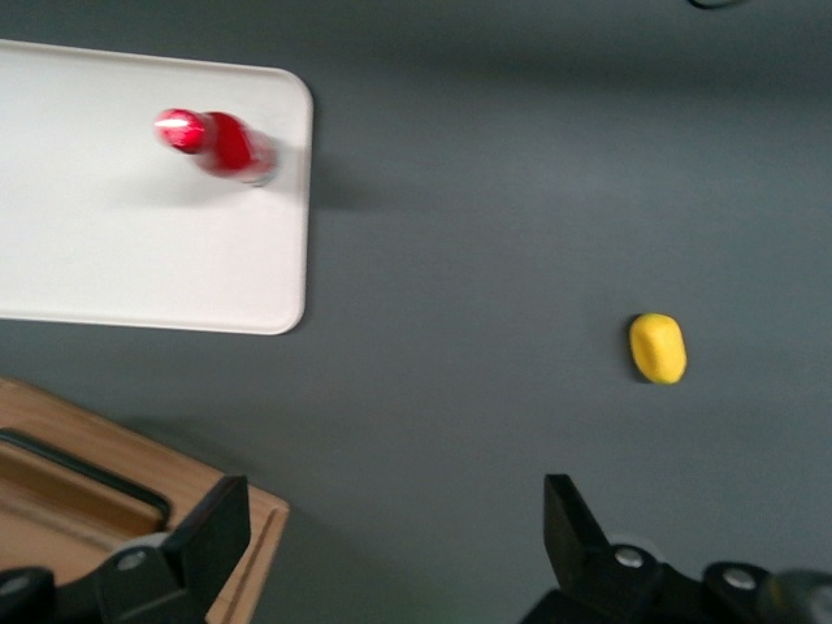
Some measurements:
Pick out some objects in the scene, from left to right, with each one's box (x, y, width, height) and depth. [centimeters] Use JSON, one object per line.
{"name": "white tray", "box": [0, 40, 312, 294], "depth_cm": 51.0}
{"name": "red bottle", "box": [155, 109, 122, 77], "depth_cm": 37.5}

